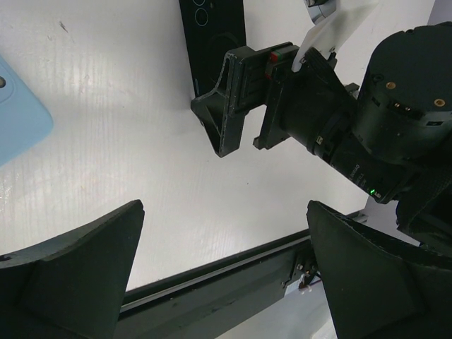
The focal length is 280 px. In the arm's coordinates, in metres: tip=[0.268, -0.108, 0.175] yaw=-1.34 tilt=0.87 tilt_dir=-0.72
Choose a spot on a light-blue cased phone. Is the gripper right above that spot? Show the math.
Light-blue cased phone: pixel (25, 120)
Going straight down, the gripper lands at: (107, 141)
Offset right in the picture ≈ -0.058 m
Offset up in the picture ≈ 0.030 m
Picture right, in the arm's axes = (cos(yaw), sin(yaw)) = (cos(-1.34), sin(-1.34)) = (0.229, -0.973)
Picture up, in the arm's axes = (-sin(yaw), cos(yaw)) = (0.973, 0.229)
Move = offset right * picture right + offset up * picture up = -0.058 * (0.229, -0.973) + 0.030 * (0.973, 0.229) = (0.016, 0.063) m
Goal = tip + move = (0.268, -0.108) + (0.016, 0.063) = (0.284, -0.045) m
Length of the move = sqrt(0.016^2 + 0.063^2) = 0.065 m
Lined up (within 0.02 m)? 0.065 >= 0.02, so no
